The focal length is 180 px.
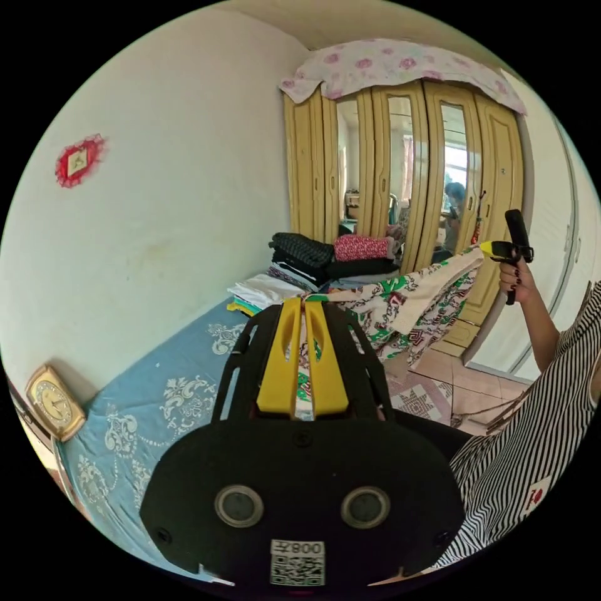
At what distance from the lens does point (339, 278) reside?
1.166 m

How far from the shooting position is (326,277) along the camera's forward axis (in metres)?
1.226
